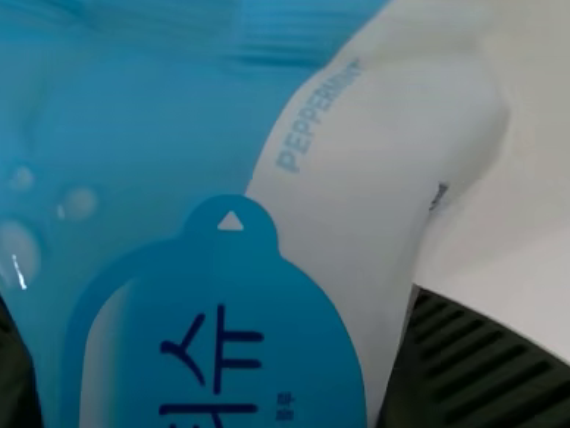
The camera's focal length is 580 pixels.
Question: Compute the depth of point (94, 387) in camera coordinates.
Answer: ~8.0 centimeters

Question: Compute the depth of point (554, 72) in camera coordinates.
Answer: ~13.4 centimeters

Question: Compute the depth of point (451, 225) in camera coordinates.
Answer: ~14.2 centimeters

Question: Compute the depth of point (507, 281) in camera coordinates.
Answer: ~15.0 centimeters

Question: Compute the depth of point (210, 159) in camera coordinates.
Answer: ~7.8 centimeters

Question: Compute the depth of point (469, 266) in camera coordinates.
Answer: ~14.7 centimeters

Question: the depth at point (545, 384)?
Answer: ~8.5 centimeters

